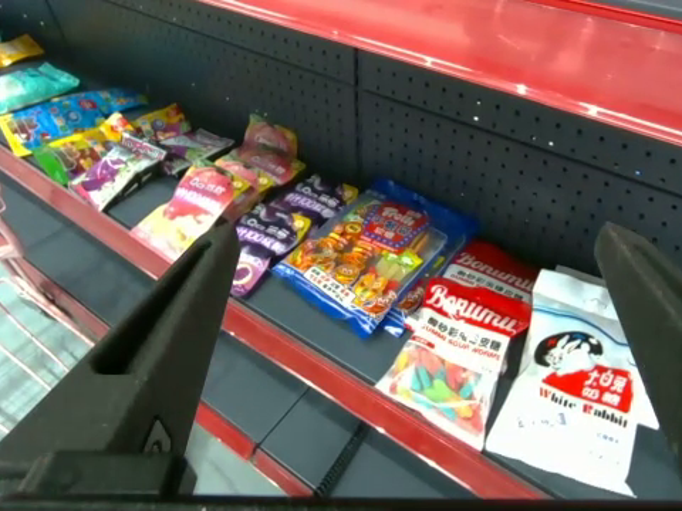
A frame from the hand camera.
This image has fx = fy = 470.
Q: How far away from the viewer does point (x=392, y=366) sit?
A: 0.517 m
Q: Is point (x=496, y=406) more than 0.3 m from where the picture was taken? Reply YES or NO.
A: YES
Q: Depth check: is point (x=306, y=435) in front of point (x=600, y=44) from the camera's point of view? Reply YES or NO.
A: NO
Q: Point (x=23, y=393) is how far from point (x=317, y=210)?
A: 0.880 m
Q: Let me check the distance from point (x=392, y=366) to point (x=306, y=435).
A: 0.446 m
Q: Is point (x=317, y=210) at a shallower depth than point (x=23, y=393)? Reply YES or NO.
A: YES
Q: Looking at this photo, what's the depth of point (x=85, y=205)?
A: 0.760 m
